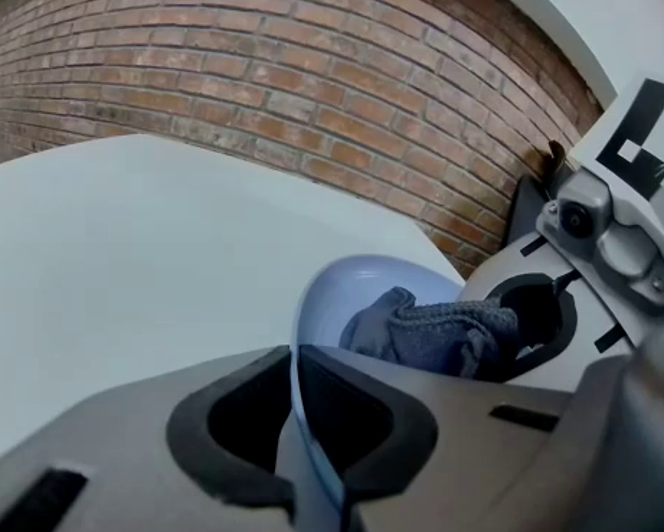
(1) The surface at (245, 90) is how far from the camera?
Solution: Approx. 39 centimetres
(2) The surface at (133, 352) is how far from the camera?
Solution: Approx. 9 centimetres
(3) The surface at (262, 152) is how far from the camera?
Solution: Approx. 48 centimetres
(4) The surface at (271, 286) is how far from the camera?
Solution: Approx. 20 centimetres
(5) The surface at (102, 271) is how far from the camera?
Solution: Approx. 11 centimetres
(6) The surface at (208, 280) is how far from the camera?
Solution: Approx. 17 centimetres
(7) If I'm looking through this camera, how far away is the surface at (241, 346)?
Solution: Approx. 14 centimetres
